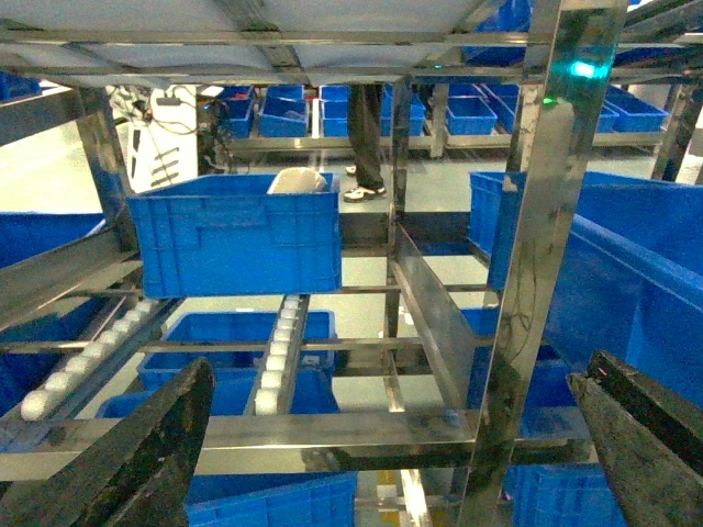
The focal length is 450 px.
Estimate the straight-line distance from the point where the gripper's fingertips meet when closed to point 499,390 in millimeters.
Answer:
311

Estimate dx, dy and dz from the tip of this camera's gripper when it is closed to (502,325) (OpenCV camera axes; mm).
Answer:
(101, 17, 248)

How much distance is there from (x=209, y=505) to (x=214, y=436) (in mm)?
252

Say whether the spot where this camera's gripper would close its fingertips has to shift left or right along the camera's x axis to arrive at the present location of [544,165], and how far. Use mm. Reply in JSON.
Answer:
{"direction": "right", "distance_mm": 109}

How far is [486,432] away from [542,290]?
15.1cm

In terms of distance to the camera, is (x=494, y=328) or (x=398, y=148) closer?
(x=494, y=328)

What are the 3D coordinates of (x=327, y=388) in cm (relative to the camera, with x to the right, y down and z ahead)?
(-6.9, 23.1, 91.0)

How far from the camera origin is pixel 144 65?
632mm

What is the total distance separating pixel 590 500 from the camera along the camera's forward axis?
2.243 feet

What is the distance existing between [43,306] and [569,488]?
89.1cm

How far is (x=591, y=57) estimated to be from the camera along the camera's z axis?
25.6 centimetres

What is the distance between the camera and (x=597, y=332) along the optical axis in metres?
0.429

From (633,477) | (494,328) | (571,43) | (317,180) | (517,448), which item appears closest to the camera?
(633,477)

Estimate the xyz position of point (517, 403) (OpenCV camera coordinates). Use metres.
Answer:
(0.137, 0.113, 0.391)

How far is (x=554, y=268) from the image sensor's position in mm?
327

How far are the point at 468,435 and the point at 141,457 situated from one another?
15.43 inches

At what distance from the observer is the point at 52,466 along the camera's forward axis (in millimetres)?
406

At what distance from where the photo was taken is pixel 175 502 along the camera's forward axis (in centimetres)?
8.3

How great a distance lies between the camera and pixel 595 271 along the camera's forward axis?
1.397 feet

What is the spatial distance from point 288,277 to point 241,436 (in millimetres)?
321

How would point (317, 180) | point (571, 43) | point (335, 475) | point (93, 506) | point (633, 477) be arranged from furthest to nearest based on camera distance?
point (317, 180)
point (335, 475)
point (571, 43)
point (633, 477)
point (93, 506)

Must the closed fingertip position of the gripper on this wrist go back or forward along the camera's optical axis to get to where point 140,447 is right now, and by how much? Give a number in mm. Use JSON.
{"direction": "back", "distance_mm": 29}

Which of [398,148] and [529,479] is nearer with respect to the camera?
[529,479]

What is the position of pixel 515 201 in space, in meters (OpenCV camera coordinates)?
(0.107, -0.051, 0.309)

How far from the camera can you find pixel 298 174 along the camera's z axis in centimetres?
96.0

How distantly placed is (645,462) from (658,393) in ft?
0.044
